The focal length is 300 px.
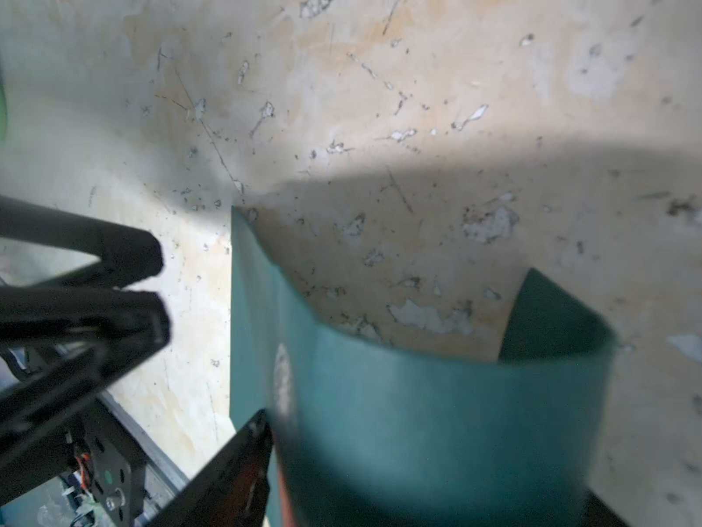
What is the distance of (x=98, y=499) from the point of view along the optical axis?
23.5 centimetres

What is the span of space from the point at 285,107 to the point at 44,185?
22.9cm

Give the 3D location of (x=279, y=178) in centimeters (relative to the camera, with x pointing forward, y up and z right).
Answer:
(11.6, 3.1, -2.7)

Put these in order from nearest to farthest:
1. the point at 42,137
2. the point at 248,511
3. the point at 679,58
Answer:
1. the point at 679,58
2. the point at 248,511
3. the point at 42,137

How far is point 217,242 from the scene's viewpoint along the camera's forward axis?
0.14 meters

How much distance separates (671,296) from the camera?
64 millimetres

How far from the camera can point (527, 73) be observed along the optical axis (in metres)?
0.07

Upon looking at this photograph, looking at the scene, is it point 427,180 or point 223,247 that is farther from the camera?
point 223,247

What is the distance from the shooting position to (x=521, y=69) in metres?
0.07

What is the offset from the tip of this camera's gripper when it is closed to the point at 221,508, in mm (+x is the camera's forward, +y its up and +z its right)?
(-17, -9, -41)

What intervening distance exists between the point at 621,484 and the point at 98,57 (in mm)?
282

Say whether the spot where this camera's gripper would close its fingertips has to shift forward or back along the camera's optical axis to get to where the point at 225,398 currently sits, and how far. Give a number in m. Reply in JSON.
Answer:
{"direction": "forward", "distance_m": 0.061}

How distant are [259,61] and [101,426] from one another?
247mm

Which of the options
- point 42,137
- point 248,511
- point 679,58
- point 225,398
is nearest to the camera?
point 679,58

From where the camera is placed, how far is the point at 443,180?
85mm

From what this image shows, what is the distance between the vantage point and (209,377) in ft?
0.53

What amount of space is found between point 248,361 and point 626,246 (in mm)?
141

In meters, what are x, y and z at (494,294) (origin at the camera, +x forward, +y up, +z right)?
(0.082, -0.008, 0.041)

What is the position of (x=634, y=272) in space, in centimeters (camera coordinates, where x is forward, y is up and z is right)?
(6.6, -0.2, 6.9)

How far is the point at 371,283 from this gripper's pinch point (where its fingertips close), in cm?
4.3

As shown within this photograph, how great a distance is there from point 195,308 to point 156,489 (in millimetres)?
135

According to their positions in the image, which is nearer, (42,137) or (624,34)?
(624,34)

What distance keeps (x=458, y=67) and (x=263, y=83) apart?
73 millimetres

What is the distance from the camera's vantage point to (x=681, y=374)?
6.5 cm

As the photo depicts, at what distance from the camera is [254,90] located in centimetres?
11.6

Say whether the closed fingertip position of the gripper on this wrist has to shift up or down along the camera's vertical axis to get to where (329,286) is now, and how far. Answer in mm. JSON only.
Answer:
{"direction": "up", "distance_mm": 41}

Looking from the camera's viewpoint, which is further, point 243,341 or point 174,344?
point 174,344
